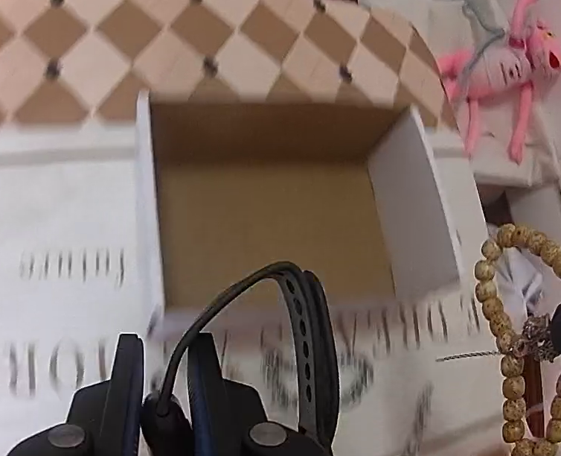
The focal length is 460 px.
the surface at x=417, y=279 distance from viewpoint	0.30 metres.
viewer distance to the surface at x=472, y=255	0.36 metres.
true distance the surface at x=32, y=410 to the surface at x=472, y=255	0.35 metres.
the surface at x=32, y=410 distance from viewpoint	0.22 metres.
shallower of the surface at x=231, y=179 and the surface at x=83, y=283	The surface at x=83, y=283.
